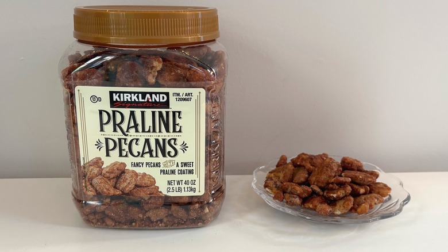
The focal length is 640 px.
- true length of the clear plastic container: 7.3 inches
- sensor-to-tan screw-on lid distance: 20.2 inches
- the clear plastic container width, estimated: 5.2 inches
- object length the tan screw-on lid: 4.5 inches
